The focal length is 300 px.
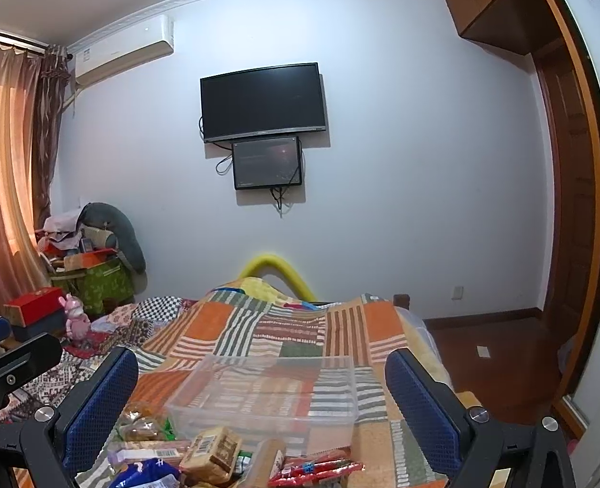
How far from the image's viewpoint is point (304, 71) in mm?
1547

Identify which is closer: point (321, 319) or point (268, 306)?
point (321, 319)

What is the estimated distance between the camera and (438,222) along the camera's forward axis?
1725 millimetres

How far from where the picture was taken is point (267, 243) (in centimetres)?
179.7

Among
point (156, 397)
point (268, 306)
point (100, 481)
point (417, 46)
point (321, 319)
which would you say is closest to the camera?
point (100, 481)

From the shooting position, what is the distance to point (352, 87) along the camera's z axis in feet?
5.28

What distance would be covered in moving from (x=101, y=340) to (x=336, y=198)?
143.4 centimetres

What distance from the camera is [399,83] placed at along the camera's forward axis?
5.198 ft

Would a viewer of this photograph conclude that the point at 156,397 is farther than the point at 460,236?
No

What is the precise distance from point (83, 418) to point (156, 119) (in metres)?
2.05

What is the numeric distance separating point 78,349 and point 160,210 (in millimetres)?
1114

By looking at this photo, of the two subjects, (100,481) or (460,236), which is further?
(460,236)

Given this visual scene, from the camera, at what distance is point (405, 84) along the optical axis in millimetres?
1583

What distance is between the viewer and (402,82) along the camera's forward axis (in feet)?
5.19

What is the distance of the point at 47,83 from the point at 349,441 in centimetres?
272.3

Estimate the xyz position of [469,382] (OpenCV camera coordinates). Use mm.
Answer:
(890, 664, 1207)

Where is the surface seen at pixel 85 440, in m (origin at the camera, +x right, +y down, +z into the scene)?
(-0.063, 0.058, 0.056)

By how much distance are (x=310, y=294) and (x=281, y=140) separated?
93.6 centimetres

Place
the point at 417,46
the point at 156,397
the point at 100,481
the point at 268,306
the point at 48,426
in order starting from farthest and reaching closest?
the point at 417,46
the point at 268,306
the point at 156,397
the point at 100,481
the point at 48,426

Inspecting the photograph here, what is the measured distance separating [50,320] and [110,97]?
165.5 centimetres

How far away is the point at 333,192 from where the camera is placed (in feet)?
5.66

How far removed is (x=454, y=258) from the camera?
1.76 meters

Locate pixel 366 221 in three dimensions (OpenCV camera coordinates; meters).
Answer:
(0.402, -0.140, 1.746)
